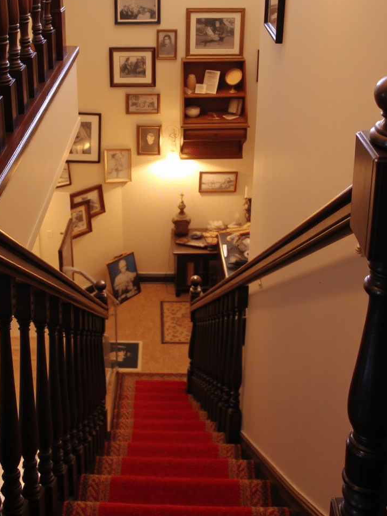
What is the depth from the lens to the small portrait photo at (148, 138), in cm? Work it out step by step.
Edges: (148, 124), (148, 155)
Actual span across the view ≈ 36.2 cm
Span in the image = 155 - 124 = 31 px
Focal length ≈ 680 px
Distance from the camera = focal length · actual span / span in the image = 680 · 36.2 / 31 = 794.1 cm
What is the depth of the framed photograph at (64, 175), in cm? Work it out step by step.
Edges: (67, 161), (57, 188)
Actual span across the view ≈ 33.1 cm
Span in the image = √((67 - 57)² + (188 - 161)²) = 29 px
Distance from the camera = focal length · actual span / span in the image = 680 · 33.1 / 29 = 776.1 cm
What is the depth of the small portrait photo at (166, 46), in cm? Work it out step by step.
Edges: (166, 29), (166, 59)
Actual span across the view ≈ 34.4 cm
Span in the image = 59 - 29 = 30 px
Distance from the camera = focal length · actual span / span in the image = 680 · 34.4 / 30 = 779.7 cm
